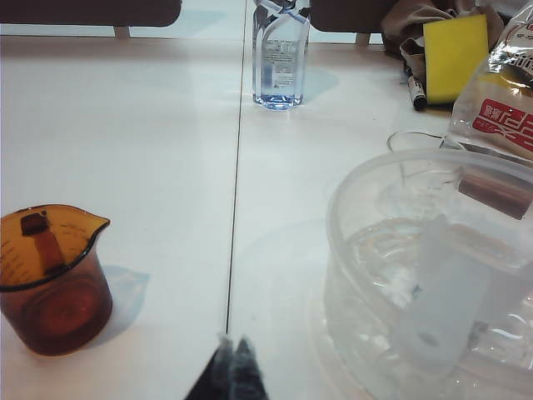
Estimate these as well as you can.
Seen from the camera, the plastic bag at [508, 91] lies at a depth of 33.3cm.
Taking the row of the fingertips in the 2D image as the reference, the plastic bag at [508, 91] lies above it.
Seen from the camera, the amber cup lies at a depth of 16.9cm.
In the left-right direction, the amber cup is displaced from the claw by 9.0cm left.
